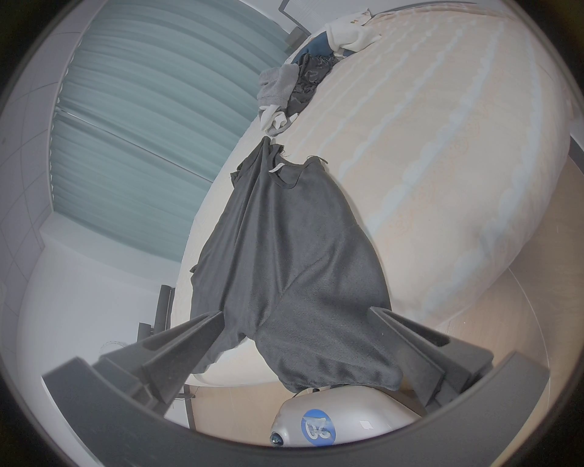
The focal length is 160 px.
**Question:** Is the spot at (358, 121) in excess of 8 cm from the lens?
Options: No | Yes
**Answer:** Yes

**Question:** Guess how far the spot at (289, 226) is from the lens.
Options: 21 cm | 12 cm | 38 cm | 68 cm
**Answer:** 21 cm

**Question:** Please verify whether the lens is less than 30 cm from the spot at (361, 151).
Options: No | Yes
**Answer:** Yes

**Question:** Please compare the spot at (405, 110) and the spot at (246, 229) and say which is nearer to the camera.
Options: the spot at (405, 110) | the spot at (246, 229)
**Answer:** the spot at (405, 110)

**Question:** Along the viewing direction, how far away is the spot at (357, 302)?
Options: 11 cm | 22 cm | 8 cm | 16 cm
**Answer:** 11 cm

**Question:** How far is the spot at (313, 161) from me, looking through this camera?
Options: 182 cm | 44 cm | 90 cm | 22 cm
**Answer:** 22 cm

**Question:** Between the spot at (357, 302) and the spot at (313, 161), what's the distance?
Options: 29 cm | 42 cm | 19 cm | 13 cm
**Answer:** 19 cm

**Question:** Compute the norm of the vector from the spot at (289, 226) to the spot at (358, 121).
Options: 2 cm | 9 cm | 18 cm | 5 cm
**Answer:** 18 cm

